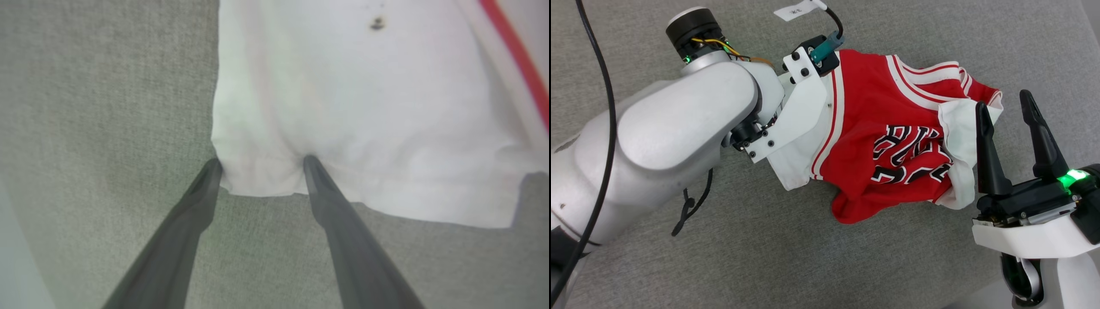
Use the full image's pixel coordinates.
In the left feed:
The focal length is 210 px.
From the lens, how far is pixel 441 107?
0.074 m

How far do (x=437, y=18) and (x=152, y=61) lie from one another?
97mm

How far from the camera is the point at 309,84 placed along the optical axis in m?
0.076

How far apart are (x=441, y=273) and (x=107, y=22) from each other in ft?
0.599

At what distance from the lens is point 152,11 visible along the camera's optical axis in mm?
69

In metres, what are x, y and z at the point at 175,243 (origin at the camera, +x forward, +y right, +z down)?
(0.062, -0.029, 0.028)

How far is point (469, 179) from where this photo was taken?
8.2 cm

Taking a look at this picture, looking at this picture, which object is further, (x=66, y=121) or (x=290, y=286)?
(x=290, y=286)

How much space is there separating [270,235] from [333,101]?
0.216ft

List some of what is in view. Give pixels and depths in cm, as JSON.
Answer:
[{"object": "flat white sleeve", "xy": [343, 107], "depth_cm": 7.8}]

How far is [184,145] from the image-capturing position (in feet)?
0.283

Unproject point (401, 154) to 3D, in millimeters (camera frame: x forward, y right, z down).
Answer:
(82, 51, 3)

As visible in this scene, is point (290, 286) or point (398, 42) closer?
point (398, 42)

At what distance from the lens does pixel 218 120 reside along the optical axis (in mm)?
82

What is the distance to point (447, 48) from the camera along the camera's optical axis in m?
0.067

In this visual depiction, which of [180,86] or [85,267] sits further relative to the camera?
[85,267]

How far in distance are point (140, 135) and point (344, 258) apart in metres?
0.089

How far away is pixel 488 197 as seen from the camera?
3.30 inches
